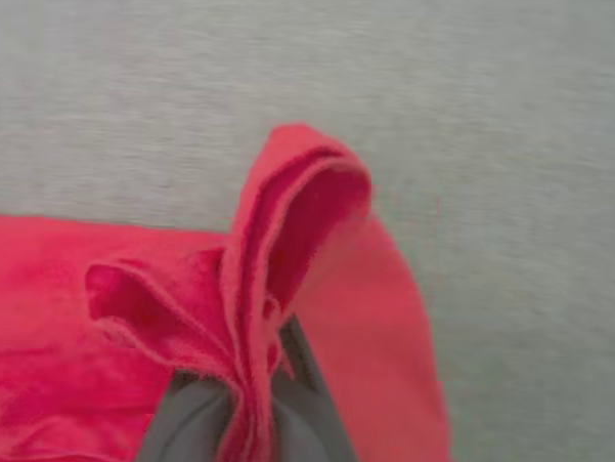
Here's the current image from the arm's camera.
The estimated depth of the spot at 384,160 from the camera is 0.217 metres.
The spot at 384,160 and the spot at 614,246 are 0.093 metres apart.
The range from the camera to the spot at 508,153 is 0.221 metres.
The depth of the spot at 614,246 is 0.209 metres.
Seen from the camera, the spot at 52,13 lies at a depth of 0.237 metres.
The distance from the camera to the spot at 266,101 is 0.225 metres.
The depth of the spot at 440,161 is 0.218 metres.
